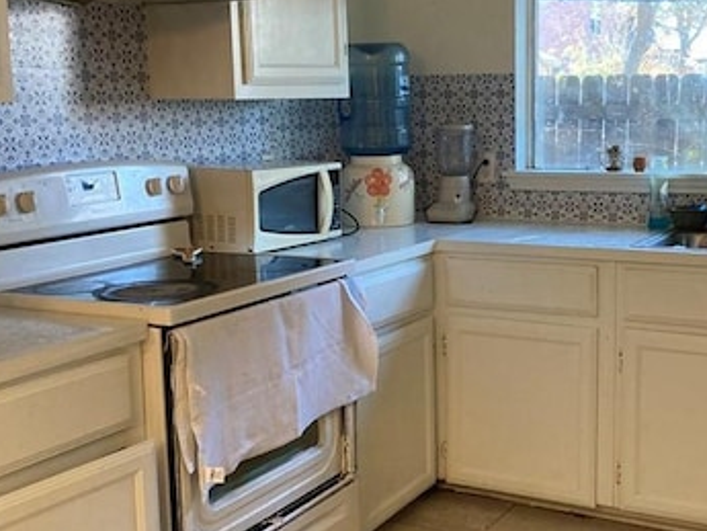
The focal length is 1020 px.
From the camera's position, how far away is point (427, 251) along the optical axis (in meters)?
3.16

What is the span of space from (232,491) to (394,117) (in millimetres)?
1709

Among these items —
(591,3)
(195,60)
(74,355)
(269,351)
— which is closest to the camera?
(74,355)

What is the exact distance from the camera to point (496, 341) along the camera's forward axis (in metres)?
3.15

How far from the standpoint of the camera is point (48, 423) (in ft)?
6.41

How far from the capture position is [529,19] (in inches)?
142

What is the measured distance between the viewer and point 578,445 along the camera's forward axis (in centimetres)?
306

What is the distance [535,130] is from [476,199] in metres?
0.34

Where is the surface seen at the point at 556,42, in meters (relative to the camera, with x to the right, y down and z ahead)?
(0.73, -0.80, 3.60)

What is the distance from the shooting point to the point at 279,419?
94.8 inches

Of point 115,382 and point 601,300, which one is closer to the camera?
point 115,382

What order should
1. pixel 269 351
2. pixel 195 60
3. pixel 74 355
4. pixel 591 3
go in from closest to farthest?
1. pixel 74 355
2. pixel 269 351
3. pixel 195 60
4. pixel 591 3

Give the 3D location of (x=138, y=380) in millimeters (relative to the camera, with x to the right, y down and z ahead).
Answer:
(-435, 234, 2148)

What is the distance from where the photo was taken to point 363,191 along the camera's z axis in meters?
3.46

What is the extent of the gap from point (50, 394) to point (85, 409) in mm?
92

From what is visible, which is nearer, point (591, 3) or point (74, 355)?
point (74, 355)

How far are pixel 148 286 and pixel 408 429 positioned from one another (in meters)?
1.06

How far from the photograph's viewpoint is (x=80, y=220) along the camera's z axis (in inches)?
104

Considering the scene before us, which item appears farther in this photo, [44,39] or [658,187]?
[658,187]

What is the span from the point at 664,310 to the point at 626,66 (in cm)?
103

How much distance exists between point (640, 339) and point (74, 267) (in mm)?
1564

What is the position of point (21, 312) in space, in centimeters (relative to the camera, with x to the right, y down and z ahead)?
(-72, 10, 232)

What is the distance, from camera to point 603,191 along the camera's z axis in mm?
3479
